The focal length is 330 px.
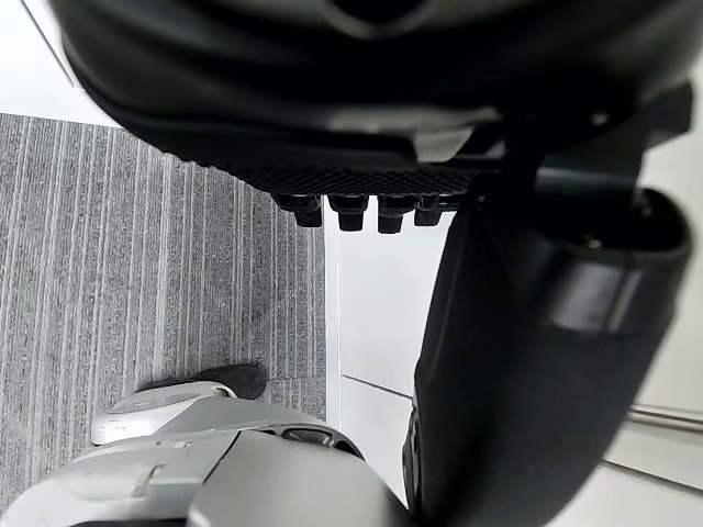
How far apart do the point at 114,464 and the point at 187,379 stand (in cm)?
57.4

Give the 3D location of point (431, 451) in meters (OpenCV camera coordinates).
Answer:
(0.012, 0.033, 0.063)

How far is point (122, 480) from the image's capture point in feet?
0.212

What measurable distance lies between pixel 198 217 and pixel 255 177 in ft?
1.997

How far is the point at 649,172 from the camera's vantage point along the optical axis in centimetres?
13.7

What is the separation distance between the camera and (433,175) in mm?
61

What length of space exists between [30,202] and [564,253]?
2.441ft

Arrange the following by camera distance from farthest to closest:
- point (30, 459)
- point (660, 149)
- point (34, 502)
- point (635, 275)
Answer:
point (30, 459) > point (660, 149) > point (34, 502) > point (635, 275)

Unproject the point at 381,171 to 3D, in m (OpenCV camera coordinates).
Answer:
(0.003, -0.020, 0.062)

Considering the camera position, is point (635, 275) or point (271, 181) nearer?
point (635, 275)

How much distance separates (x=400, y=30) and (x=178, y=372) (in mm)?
642

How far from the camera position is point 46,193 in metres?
0.529

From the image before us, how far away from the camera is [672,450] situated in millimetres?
125

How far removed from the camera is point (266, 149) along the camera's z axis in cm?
5.6

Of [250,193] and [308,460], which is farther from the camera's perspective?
[250,193]

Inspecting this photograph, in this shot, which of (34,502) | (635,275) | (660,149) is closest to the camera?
(635,275)

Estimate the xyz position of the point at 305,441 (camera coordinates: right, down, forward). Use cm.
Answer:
(-1.7, 4.5, 9.1)

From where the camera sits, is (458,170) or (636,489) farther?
(636,489)

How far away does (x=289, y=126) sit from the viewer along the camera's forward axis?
0.170ft

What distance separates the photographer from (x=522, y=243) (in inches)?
1.78

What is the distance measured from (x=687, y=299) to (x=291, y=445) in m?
0.151

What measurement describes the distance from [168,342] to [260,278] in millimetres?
186

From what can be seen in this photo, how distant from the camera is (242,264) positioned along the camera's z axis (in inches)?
24.49
